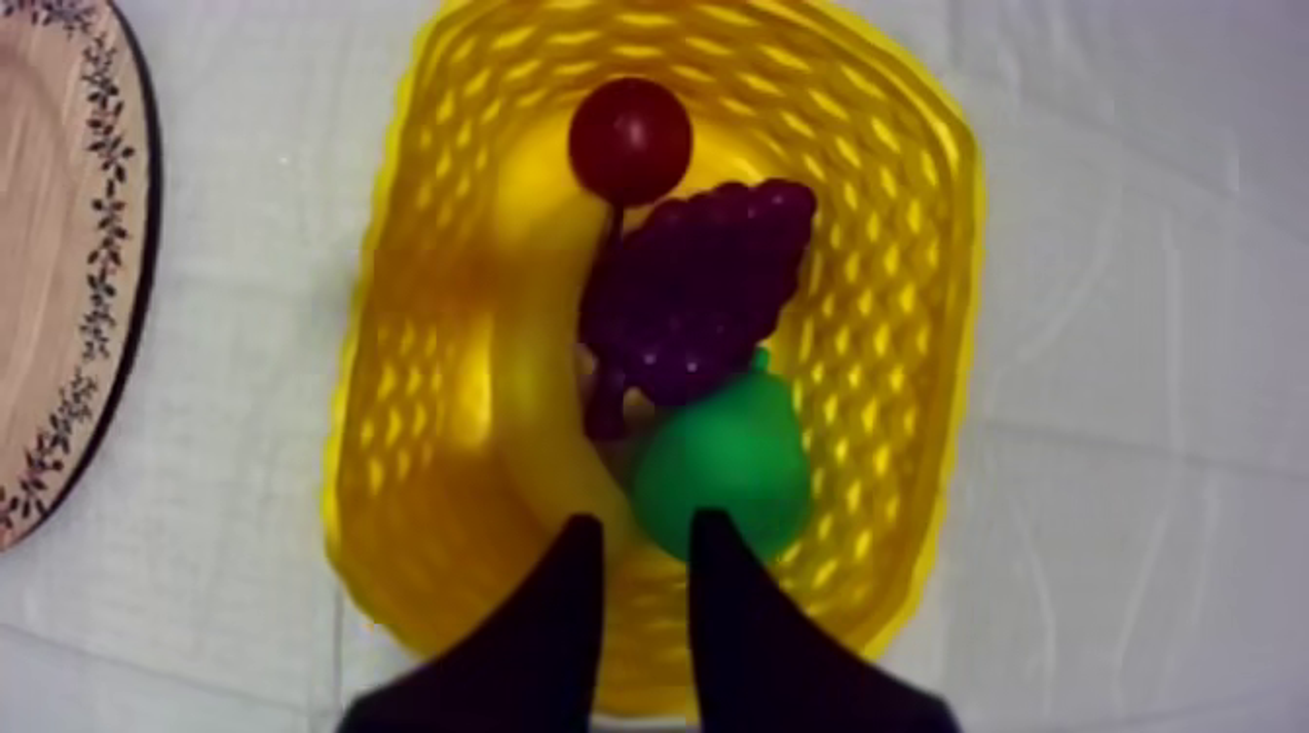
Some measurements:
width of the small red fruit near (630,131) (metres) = 0.047
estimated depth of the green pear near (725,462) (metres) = 0.256
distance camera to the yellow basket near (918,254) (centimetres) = 25.2
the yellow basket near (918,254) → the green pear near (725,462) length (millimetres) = 98
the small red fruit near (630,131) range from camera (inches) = 10.3
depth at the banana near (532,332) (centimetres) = 27.1
